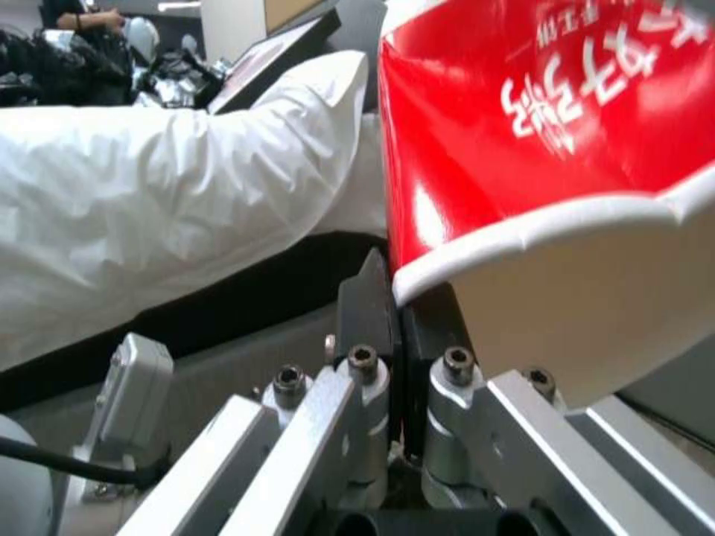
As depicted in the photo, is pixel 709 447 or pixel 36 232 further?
pixel 709 447

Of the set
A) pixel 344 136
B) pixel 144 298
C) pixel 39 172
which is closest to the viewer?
pixel 39 172

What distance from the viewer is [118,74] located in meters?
1.086

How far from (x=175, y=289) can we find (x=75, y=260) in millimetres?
157

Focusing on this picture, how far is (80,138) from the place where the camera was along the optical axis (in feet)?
1.881

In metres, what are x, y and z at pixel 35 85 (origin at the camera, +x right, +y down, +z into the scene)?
(-0.865, -0.371, 0.967)

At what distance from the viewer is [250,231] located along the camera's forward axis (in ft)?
2.348

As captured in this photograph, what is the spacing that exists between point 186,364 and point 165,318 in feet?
0.266

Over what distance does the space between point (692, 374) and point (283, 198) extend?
88.6 cm

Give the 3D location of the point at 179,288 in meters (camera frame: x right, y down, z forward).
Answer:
(-0.338, 0.028, 0.686)

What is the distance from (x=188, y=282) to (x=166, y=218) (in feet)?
0.342

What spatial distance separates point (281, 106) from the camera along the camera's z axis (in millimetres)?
717

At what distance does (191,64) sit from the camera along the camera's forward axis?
1.206 metres

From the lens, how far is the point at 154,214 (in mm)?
623

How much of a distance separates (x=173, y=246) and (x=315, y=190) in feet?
0.929

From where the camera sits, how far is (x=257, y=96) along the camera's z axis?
815mm

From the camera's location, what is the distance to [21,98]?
36.85 inches

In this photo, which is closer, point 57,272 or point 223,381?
point 57,272

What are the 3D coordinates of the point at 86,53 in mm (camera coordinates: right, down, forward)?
(-806, -483, 1070)

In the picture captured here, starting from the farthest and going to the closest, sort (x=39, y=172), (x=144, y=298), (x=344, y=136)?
(x=344, y=136) → (x=144, y=298) → (x=39, y=172)

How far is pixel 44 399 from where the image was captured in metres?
0.636

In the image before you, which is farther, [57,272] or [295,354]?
[295,354]

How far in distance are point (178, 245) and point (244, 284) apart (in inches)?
6.62
